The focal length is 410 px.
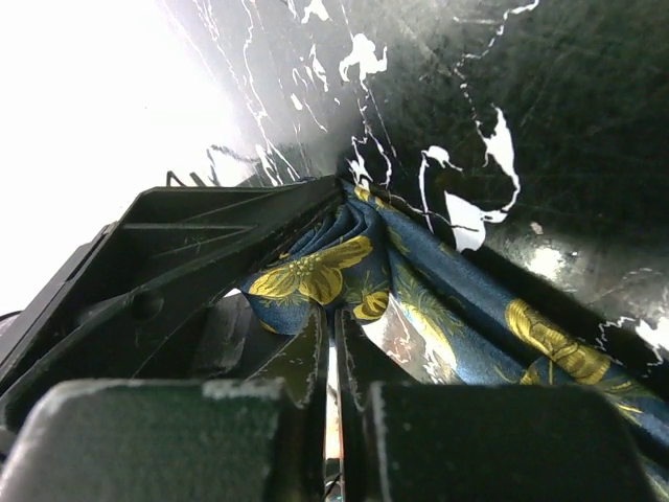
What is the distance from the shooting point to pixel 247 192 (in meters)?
0.162

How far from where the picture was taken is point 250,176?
303mm

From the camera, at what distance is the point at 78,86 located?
649 millimetres

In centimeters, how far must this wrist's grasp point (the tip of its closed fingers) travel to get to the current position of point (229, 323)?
5.0

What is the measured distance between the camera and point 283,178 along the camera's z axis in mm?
228

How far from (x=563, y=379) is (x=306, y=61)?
0.111 m

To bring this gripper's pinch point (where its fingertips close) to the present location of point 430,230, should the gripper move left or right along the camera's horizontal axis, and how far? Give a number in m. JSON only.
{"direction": "right", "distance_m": 0.030}

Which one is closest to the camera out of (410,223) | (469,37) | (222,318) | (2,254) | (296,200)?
(469,37)

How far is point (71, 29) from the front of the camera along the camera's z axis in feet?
1.962

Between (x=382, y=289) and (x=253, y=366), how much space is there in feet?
0.183

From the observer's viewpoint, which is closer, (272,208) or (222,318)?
(272,208)

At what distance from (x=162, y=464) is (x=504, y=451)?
0.025 metres

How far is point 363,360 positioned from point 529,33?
0.068m

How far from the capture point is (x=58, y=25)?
587mm

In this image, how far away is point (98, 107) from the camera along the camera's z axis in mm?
684

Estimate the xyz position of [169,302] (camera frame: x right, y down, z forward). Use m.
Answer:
(-0.050, 0.014, 0.122)

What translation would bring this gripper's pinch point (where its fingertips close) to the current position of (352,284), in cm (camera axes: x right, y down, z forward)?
(0.7, -0.9, -0.8)

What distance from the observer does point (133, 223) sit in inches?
6.13

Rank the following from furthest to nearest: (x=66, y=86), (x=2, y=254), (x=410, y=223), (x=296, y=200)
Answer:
(x=2, y=254) > (x=66, y=86) > (x=296, y=200) > (x=410, y=223)

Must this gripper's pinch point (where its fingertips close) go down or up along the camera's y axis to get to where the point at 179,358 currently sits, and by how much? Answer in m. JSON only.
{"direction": "down", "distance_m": 0.020}

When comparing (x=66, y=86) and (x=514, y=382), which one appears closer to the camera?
(x=514, y=382)

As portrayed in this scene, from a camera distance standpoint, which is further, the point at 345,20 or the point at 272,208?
the point at 272,208

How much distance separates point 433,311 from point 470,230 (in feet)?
0.112

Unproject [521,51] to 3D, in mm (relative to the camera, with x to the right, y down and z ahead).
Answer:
(29, -32, 64)

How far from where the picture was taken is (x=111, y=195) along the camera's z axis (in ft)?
2.594

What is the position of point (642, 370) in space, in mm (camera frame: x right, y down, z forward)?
(64, 24, 85)

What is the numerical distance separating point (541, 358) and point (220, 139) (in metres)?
0.282
